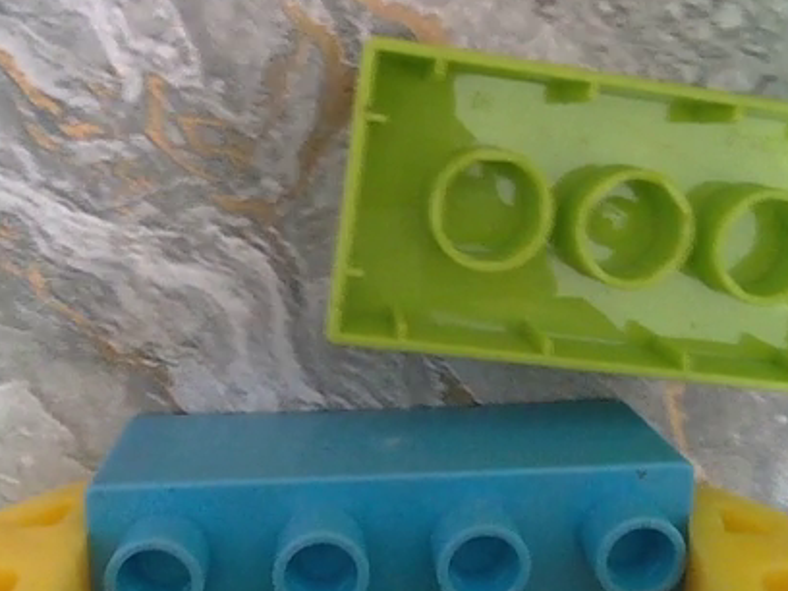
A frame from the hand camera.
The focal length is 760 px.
[request] To keep a tool well away from the lime brick seen at (630, 240), on which side of the blue brick seen at (389, 491) should it wait, right or left in the image?
[reply] left
[request] To drag a cursor across this photo from the lime brick seen at (630, 240) to the blue brick seen at (389, 491), which way would you move the mouse, left or right?
[reply] left
